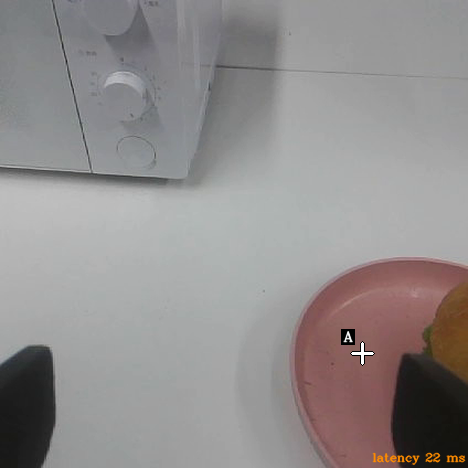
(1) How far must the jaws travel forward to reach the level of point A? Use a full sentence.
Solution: Along the tool axis, point A sits beyond the tool tip by 24.3 centimetres.
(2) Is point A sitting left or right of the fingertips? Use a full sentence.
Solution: The side of the gripper that point A is on is the right.
